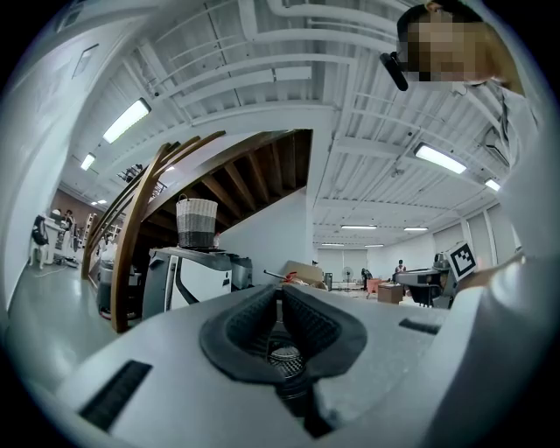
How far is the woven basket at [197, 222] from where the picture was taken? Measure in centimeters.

approximately 103.7 cm

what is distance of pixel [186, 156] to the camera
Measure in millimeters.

approximately 1263 mm

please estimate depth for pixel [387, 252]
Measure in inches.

approximately 208.2 in

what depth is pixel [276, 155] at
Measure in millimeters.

approximately 1551 mm

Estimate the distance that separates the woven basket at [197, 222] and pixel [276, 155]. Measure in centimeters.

approximately 120.1 cm

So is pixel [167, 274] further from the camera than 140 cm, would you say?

nope

